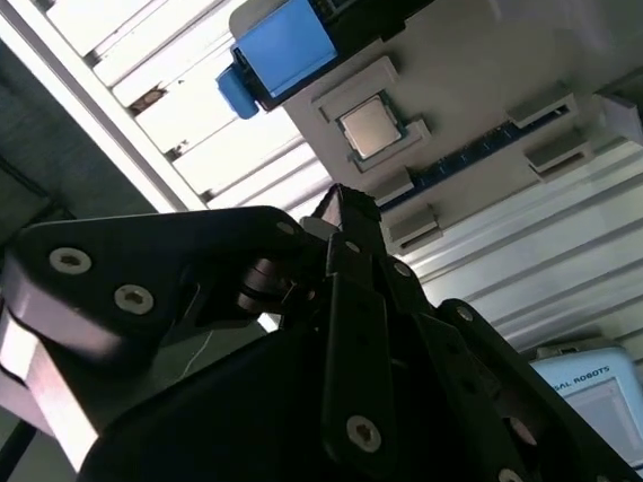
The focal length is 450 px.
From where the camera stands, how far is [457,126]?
308 mm

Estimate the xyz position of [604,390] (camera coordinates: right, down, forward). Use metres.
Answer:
(0.258, 0.136, 0.405)

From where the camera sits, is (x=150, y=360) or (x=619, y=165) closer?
(x=150, y=360)

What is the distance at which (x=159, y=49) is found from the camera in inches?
11.55

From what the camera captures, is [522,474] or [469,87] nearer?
[522,474]

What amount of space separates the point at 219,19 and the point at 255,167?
0.102 meters

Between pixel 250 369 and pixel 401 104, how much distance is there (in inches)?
10.22

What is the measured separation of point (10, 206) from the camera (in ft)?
4.177

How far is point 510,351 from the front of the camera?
0.364ft

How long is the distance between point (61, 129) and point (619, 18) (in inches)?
51.37

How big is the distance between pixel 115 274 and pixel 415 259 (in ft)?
1.050

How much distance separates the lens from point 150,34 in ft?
0.947

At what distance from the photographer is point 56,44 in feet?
0.958

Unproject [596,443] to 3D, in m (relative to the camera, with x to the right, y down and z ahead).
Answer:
(0.056, 0.041, 0.090)

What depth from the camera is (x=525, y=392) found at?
0.101 metres

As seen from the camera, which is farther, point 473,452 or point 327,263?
point 327,263

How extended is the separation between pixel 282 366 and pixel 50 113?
1322 mm

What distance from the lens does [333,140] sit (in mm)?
313

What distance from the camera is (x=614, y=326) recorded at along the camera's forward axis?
0.410m

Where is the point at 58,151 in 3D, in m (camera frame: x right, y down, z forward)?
(-0.714, -0.242, 1.199)

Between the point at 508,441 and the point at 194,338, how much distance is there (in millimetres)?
64

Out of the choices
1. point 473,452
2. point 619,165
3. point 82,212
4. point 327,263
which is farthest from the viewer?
point 82,212

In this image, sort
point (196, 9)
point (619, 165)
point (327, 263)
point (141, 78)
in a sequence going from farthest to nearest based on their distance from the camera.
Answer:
point (619, 165)
point (141, 78)
point (196, 9)
point (327, 263)
